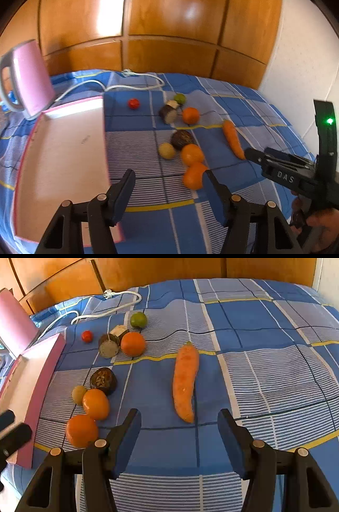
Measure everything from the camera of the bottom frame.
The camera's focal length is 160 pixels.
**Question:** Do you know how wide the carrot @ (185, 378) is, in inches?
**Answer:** About 1.0 in.

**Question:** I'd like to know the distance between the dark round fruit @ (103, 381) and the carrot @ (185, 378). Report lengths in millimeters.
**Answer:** About 107 mm.

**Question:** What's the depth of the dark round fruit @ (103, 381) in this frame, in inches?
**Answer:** About 7.7 in.

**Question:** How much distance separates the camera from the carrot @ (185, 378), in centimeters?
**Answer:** About 18.1 cm.

